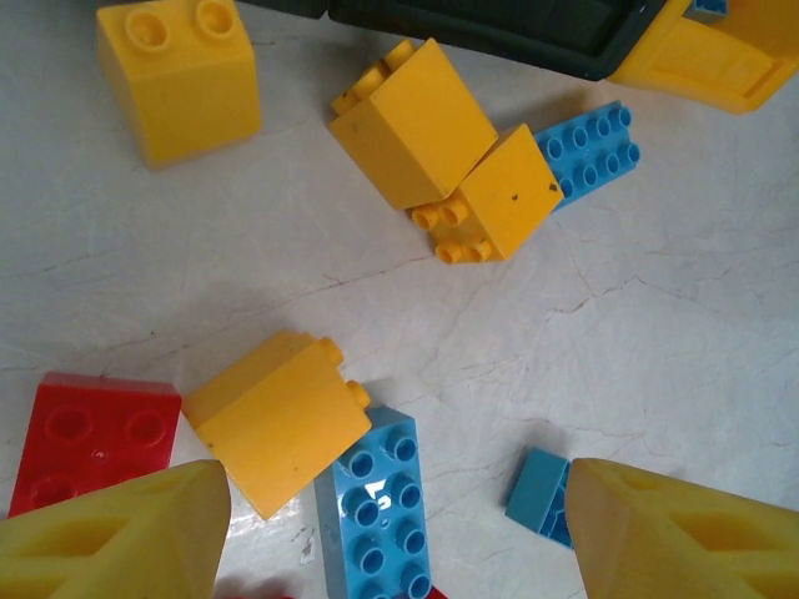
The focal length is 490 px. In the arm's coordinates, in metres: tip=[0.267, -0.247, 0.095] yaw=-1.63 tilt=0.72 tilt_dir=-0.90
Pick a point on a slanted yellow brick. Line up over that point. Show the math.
Slanted yellow brick: pixel (275, 418)
Spot straight below the gripper: (301, 433)
Offset right in the picture ≈ -0.006 m
Offset up in the picture ≈ 0.005 m
Picture right, in the arm's axes = (cos(yaw), sin(yaw)) = (cos(-1.63), sin(-1.63)) = (-0.059, -0.998)
Picture up, in the arm's axes = (-sin(yaw), cos(yaw)) = (0.998, -0.059)
Move = offset right × picture right + offset up × picture up = -0.006 × (-0.059, -0.998) + 0.005 × (0.998, -0.059) = (0.005, 0.006) m
New position = tip + move = (0.267, -0.247) + (0.005, 0.006) = (0.272, -0.241) m
Distance to move = √(0.005² + 0.006²) = 0.008 m
Lined up before moving (within 0.02 m)? 0.008 < 0.02, so yes
